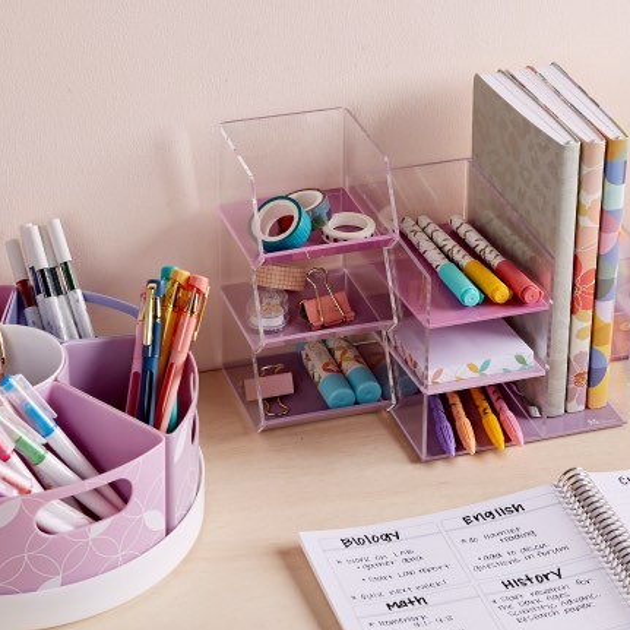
Q: The gray fabric book cover at (544, 212) and the pen at (195, 335): distance? In feet, please.
A: 0.8
Q: Estimate the distance between the camera and the floral patterned book at (579, 233). In feet, please.
A: 4.9
Q: Are the camera and the gray fabric book cover less than 10 feet apart? Return a boolean.
A: True
Q: need distance the floral patterned book at (579, 233) to the rotating desk organizer at (3, 532)
In feet, please.
A: 1.5
Q: Could you check if the rotating desk organizer at (3, 532) is closer to the camera than 2 feet? Return a boolean.
A: False
